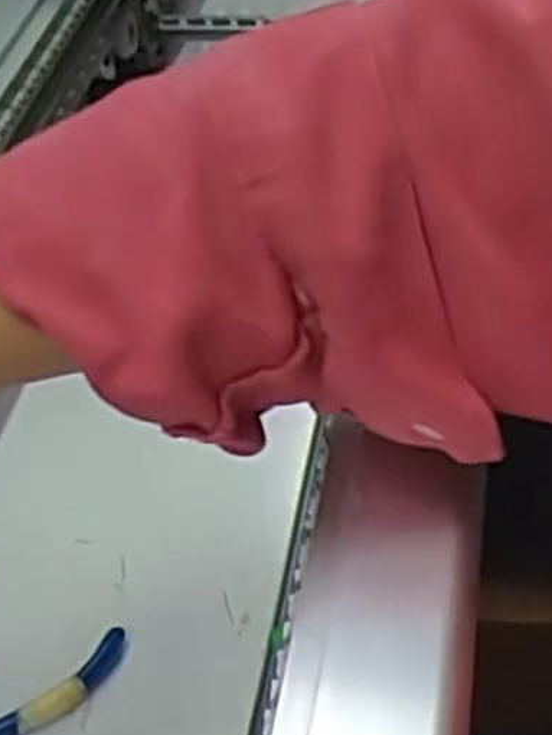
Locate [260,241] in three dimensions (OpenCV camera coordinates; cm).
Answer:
(-0.4, -3.0, 26.5)

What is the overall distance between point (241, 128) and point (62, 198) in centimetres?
4.8

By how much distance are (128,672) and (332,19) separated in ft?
0.82

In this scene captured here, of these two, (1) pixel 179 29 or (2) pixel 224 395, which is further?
(1) pixel 179 29

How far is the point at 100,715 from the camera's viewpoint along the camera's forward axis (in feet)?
1.30

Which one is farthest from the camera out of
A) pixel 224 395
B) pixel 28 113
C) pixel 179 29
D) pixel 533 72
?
pixel 179 29

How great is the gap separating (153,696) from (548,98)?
266 mm

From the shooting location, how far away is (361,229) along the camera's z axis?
0.854 ft

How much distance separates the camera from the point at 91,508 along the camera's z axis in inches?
18.04

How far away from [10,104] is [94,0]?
0.355 ft

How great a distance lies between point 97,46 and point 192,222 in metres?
0.38

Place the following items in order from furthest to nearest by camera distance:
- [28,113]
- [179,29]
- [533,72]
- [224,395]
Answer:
[179,29]
[28,113]
[224,395]
[533,72]

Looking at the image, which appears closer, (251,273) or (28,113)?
(251,273)

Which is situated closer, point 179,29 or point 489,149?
point 489,149

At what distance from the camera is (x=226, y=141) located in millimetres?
263

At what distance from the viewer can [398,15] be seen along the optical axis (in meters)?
0.27

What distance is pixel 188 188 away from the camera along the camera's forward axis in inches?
10.46

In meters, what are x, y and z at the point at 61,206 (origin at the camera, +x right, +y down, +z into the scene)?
(-0.053, -0.039, 0.274)

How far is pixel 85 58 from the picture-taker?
59.7cm

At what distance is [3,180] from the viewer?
28.6 centimetres

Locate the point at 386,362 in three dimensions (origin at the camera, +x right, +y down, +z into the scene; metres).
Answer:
(0.028, -0.001, 0.279)

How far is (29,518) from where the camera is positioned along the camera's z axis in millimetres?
462

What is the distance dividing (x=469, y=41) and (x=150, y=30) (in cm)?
47.4
